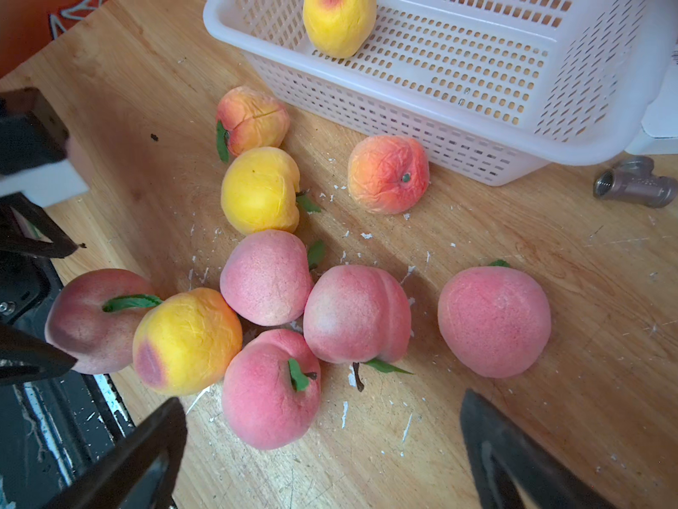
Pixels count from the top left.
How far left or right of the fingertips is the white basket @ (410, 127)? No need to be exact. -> 7 centimeters to the right, roughly.
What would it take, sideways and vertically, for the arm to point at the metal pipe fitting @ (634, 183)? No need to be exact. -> 27 centimeters to the right and 3 centimeters up, roughly.
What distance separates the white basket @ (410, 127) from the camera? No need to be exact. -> Roughly 25 centimeters from the viewpoint.
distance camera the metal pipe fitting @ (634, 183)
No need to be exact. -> Approximately 25 centimeters.
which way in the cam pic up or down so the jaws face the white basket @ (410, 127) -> Shift up.
